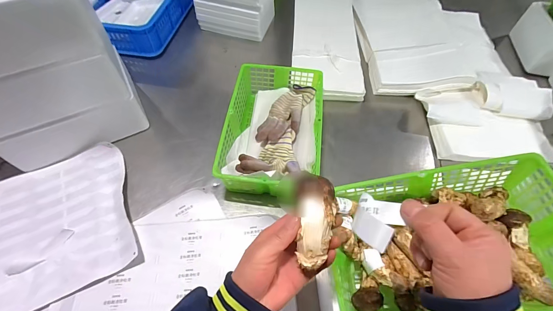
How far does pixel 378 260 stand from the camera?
454 mm

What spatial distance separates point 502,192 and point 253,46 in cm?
83.7

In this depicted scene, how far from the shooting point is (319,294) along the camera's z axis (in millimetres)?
522

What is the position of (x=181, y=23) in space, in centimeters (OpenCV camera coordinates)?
(-33.5, -46.7, 97.7)

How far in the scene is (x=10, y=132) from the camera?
1.921 ft

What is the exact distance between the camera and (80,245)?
0.564 meters

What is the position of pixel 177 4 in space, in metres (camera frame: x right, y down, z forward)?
(-0.337, -0.516, 0.942)

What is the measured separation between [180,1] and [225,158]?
2.194 ft

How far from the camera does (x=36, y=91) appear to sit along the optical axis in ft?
1.881

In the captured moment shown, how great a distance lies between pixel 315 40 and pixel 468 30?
53.2 cm

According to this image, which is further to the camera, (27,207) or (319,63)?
(319,63)

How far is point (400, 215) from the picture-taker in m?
0.253

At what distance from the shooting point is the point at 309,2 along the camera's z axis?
39.83 inches

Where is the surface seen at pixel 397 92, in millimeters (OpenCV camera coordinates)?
(348, -182, 797)

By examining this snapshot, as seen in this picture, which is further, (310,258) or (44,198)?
(44,198)

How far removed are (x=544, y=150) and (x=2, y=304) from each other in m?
1.227

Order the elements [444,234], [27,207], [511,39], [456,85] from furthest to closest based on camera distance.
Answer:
[511,39], [456,85], [27,207], [444,234]

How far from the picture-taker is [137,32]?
82.9cm

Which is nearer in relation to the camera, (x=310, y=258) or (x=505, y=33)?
(x=310, y=258)

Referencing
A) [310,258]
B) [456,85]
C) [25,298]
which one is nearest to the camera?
[310,258]

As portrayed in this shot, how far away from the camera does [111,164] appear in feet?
2.204

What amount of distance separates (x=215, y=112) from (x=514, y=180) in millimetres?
698

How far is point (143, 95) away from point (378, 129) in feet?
2.226
